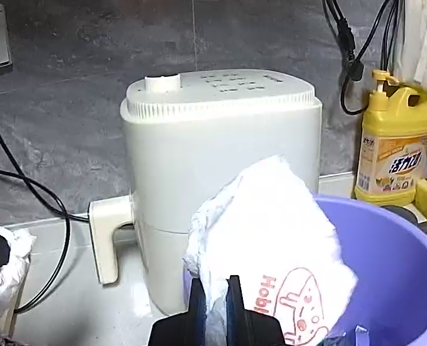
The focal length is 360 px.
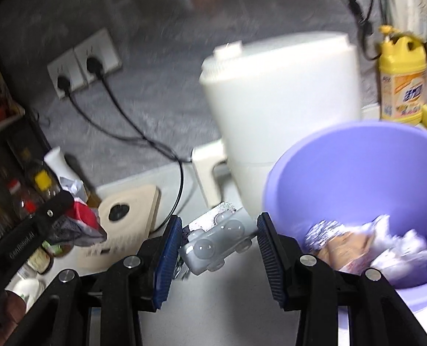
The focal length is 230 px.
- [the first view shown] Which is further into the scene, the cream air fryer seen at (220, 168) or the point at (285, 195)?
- I'd go with the cream air fryer seen at (220, 168).
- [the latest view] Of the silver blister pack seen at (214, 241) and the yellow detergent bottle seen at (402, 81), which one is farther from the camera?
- the yellow detergent bottle
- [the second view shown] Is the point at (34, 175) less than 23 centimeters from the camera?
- No
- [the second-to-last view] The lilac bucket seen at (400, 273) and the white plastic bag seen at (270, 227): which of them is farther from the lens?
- Farther: the lilac bucket
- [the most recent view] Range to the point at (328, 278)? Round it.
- I'd estimate 6 centimeters.
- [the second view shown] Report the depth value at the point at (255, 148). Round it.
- It's about 25 centimeters away.
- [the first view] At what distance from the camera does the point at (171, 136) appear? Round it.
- Its depth is about 30 centimeters.
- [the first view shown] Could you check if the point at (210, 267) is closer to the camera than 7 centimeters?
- No
